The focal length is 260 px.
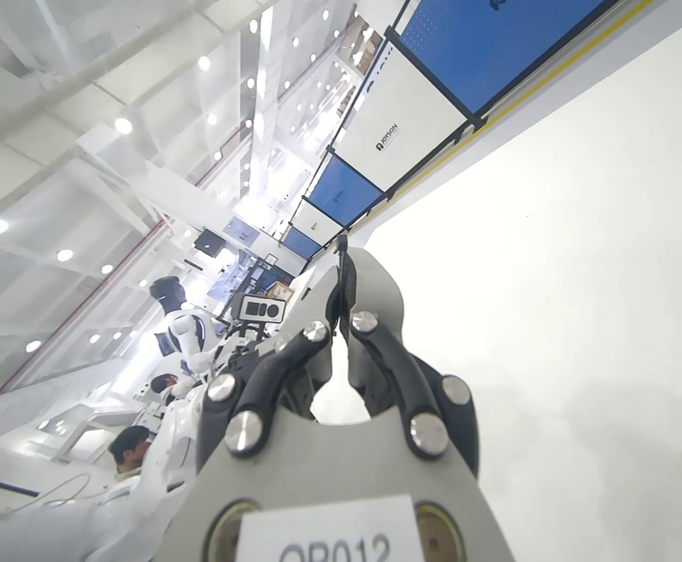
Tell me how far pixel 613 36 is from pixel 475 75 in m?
0.81

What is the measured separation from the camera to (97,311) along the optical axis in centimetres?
633.3

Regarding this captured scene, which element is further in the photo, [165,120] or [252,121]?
[252,121]

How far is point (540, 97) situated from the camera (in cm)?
159.5

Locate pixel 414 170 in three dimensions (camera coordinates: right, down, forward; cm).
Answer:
(84.9, -119.6, 290.6)

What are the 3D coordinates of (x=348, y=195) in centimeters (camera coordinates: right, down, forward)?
(5.7, -112.1, 365.0)

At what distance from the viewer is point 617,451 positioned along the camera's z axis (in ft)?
0.46

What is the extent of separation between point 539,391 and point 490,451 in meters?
0.06

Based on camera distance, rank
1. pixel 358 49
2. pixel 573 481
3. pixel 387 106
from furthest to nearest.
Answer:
pixel 358 49
pixel 387 106
pixel 573 481

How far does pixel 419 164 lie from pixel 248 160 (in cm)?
654.6

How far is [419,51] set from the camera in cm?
192.7

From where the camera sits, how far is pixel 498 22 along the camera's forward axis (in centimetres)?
163.4

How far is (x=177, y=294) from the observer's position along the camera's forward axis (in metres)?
1.69

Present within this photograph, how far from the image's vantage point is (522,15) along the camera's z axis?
156.4 cm

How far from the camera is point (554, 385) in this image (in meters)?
0.18

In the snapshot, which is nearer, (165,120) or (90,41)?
(90,41)

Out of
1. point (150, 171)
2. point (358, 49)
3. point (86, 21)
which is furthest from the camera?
point (358, 49)

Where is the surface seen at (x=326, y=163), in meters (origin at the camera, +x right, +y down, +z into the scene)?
(-0.251, -1.456, 3.277)

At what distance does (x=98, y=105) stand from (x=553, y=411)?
6682mm

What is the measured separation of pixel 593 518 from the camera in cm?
13.2

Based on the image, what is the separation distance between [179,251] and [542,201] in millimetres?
8425

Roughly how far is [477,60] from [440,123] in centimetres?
53.2

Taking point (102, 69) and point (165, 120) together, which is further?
point (165, 120)
